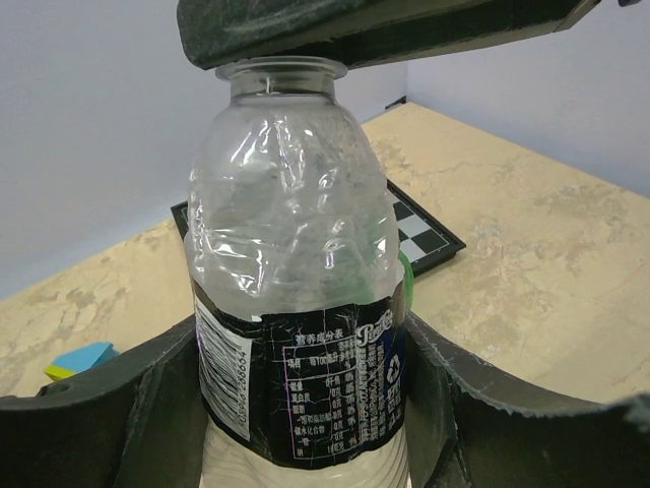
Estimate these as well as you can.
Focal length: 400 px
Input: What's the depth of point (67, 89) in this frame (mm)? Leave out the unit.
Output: 501
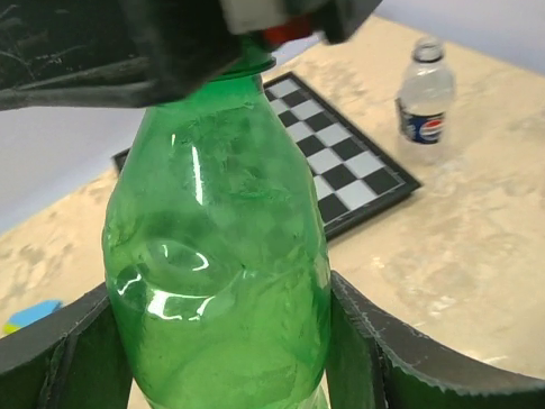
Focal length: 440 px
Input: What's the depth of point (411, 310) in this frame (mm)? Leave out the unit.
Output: 433
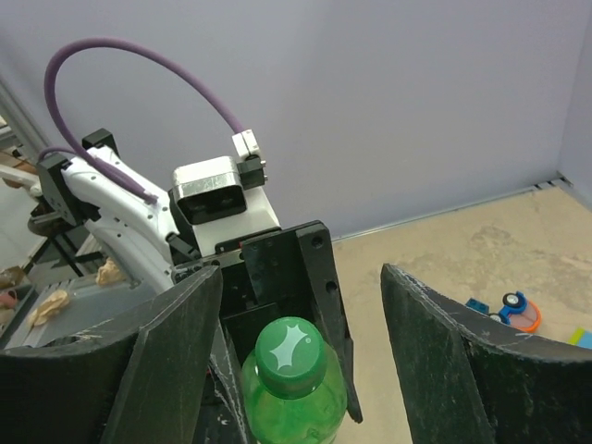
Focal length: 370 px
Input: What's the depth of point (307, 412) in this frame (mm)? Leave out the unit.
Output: 168
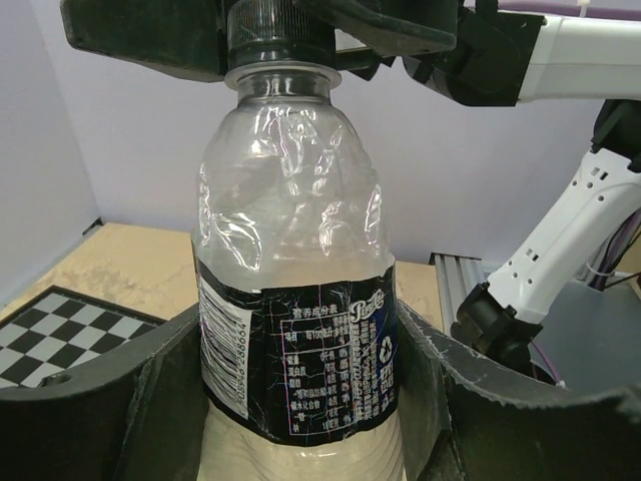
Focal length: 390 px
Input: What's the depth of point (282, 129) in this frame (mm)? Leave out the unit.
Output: 90
